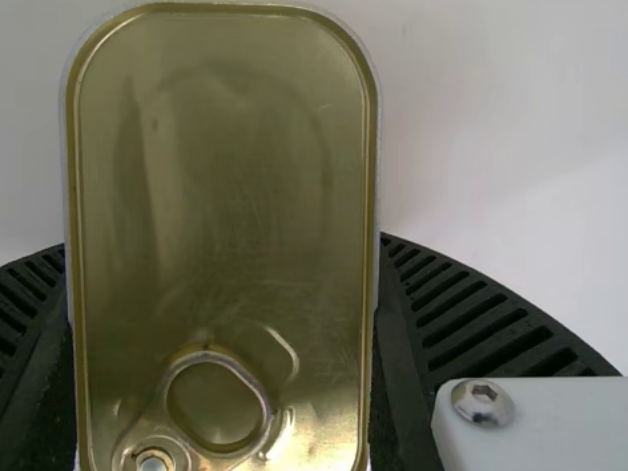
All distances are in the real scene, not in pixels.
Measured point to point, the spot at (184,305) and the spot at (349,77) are two inches apart.
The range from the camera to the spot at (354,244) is four inches.
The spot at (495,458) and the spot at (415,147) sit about four inches from each other.
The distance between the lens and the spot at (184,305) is four inches.
